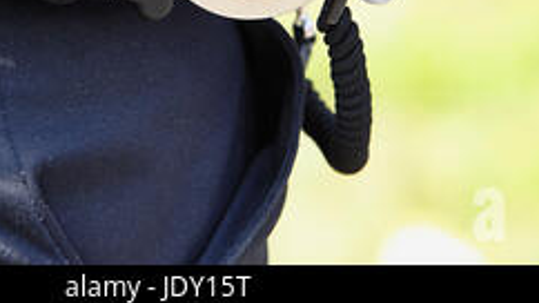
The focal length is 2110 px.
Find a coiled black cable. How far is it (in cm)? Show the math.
Pixel: (350, 101)
Opposite edges: (341, 172), (344, 10)
Span in the image = √((344 - 341)² + (172 - 10)²) = 162 px
Real span ≈ 6.4 cm
Distance from the camera = focal length × real span / span in the image = 2110 × 6.4 / 162 = 83.4 cm
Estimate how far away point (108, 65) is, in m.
0.745
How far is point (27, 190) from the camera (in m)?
0.720
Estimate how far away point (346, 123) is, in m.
0.838
